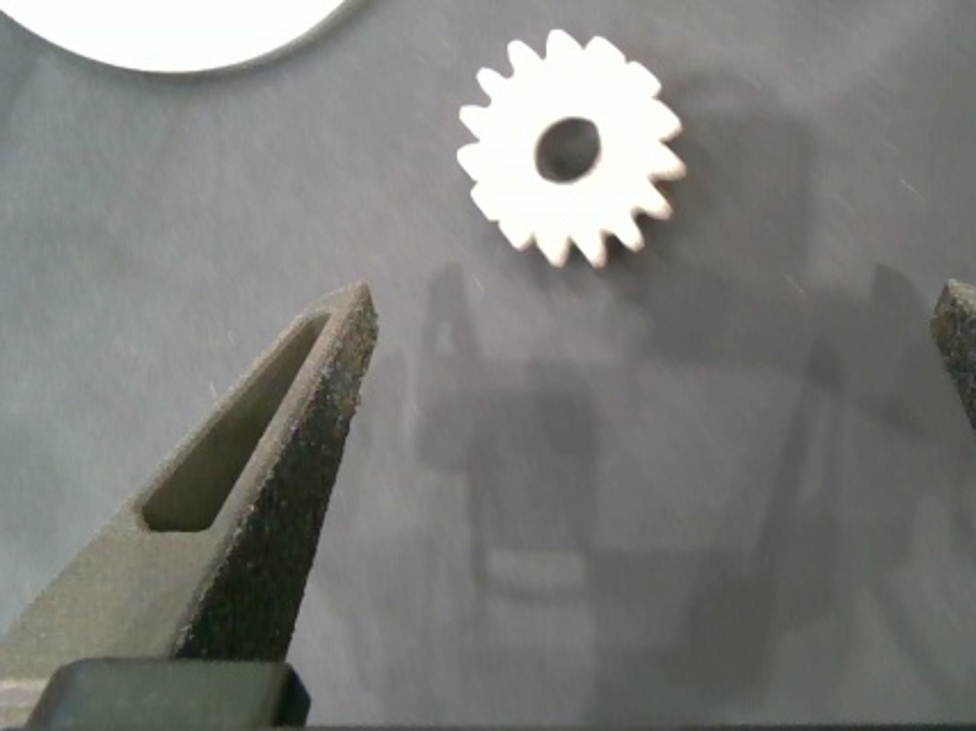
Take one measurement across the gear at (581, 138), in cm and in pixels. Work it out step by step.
True size ≈ 4.1 cm
Endpoints: (498, 222), (648, 72)
Apparent size = √((648 − 498)² + (222 − 72)²) = 212 px
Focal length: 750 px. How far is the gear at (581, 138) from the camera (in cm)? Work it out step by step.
Distance = focal length × true size / apparent size = 750 × 4.1 / 212 = 14.5 cm
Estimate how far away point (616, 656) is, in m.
0.19
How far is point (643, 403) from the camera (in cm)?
17.8
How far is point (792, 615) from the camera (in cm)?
18.5
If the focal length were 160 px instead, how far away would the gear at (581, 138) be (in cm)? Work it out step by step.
Distance = focal length × true size / apparent size = 160 × 4.1 / 212 = 3.1 cm
